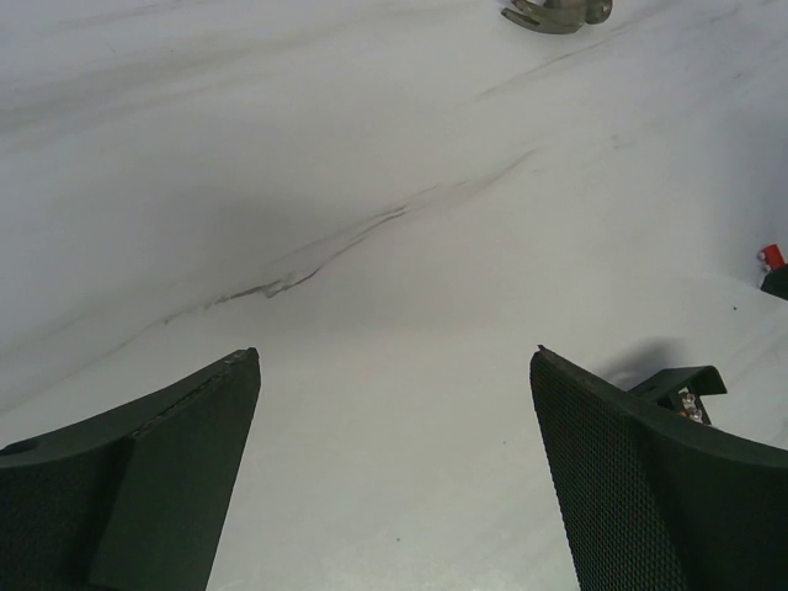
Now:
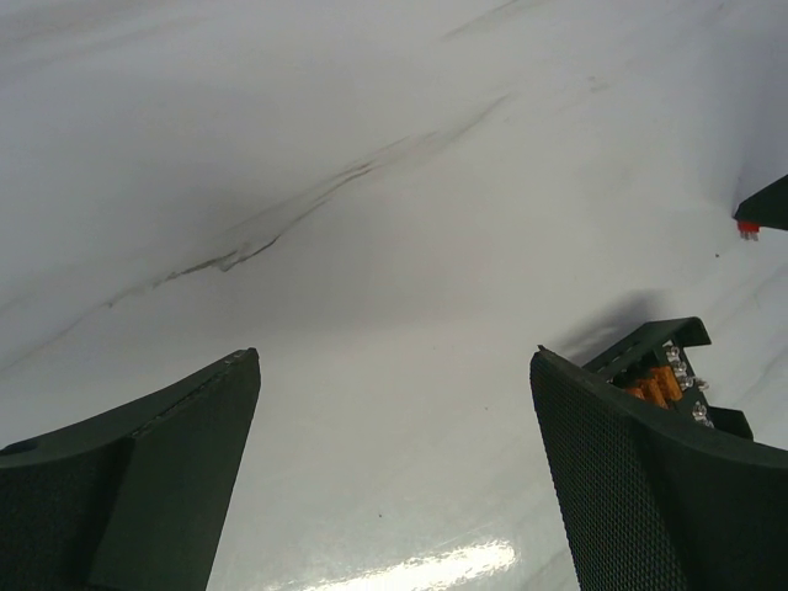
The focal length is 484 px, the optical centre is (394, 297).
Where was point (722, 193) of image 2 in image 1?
[739, 249]
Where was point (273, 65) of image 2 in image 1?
[324, 116]
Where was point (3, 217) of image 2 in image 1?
[81, 239]
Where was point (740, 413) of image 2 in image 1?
hidden
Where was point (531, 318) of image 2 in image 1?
hidden
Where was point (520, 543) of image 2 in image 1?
[532, 578]
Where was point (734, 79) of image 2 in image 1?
[751, 142]
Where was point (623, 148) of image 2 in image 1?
[643, 202]
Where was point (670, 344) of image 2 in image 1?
[686, 391]
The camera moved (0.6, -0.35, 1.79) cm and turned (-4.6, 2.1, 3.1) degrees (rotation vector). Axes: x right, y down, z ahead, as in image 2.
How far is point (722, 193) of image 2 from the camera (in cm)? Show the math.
Same point in image 1: (739, 249)
Lens distortion: small
With the camera's turn undone = (739, 249) rotated by (4.6, -2.1, -3.1) degrees = (713, 193)
Parallax in x = 713 - 722 = -9 px, too small to triangulate
Estimated depth ≈ 34.2 cm
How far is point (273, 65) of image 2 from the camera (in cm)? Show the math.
Same point in image 1: (324, 116)
Lens distortion: small
With the camera's turn undone = (324, 116) rotated by (4.6, -2.1, -3.1) degrees = (292, 74)
Parallax in x = 292 - 273 = 19 px
Pixels from centre = 292 - 394 = -102 px
Depth = (focal length * move right - pixels from centre * move ahead) / parallax = (484 * 0.6 - (-102) * 1.79) / 19 = (290.4 - (-182.58)) / 19 = 472.98 / 19 = 24.9 cm
